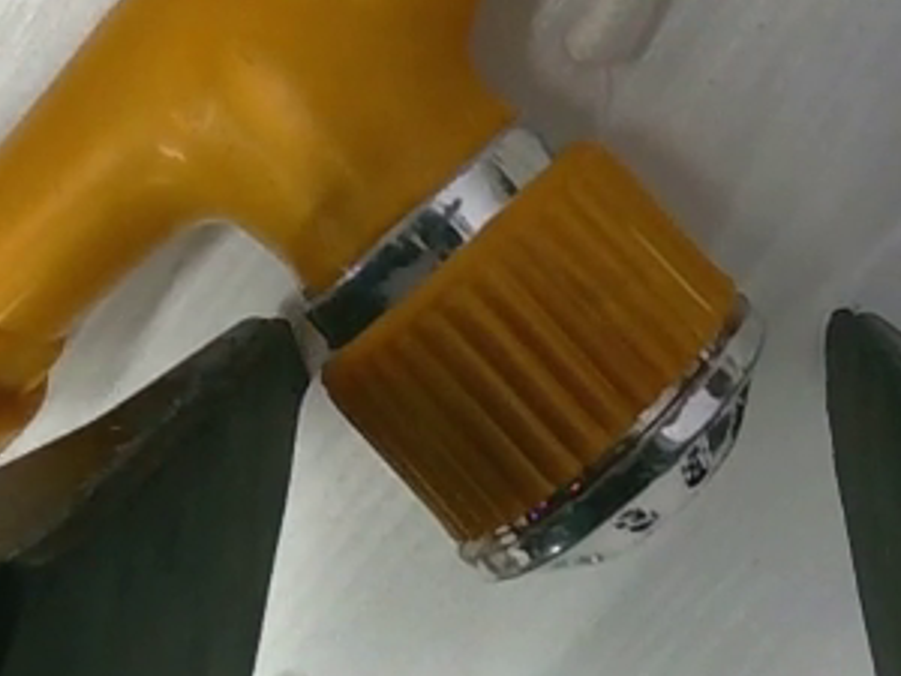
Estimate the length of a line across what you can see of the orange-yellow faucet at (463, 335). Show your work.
Physical size ≈ 7.1 cm
Opposite edges: (85, 45), (676, 498)
Apparent size = √((676 − 85)² + (498 − 45)²) = 745 px
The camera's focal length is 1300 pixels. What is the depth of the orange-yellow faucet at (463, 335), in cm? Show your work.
Depth = focal length × physical size ÷ apparent size = 1300 × 7.1 ÷ 745 = 12.4 cm
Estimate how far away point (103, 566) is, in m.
0.088
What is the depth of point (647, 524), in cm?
12.0
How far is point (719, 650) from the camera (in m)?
0.165
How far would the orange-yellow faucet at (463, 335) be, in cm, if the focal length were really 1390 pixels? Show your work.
Depth = focal length × physical size ÷ apparent size = 1390 × 7.1 ÷ 745 = 13.2 cm
